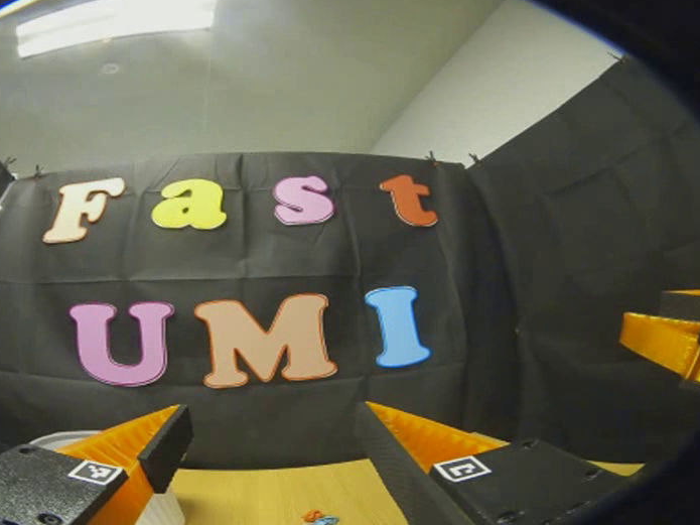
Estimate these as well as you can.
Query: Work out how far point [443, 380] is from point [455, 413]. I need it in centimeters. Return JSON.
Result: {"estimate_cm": 11.4}
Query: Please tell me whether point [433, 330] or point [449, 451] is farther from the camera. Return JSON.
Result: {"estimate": "point [433, 330]"}
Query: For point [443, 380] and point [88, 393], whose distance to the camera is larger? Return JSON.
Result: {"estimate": "point [443, 380]"}
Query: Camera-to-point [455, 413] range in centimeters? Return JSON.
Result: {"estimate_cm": 67.5}
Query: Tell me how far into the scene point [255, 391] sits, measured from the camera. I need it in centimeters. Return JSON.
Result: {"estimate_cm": 54.8}
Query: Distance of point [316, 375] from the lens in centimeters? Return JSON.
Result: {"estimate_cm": 59.9}
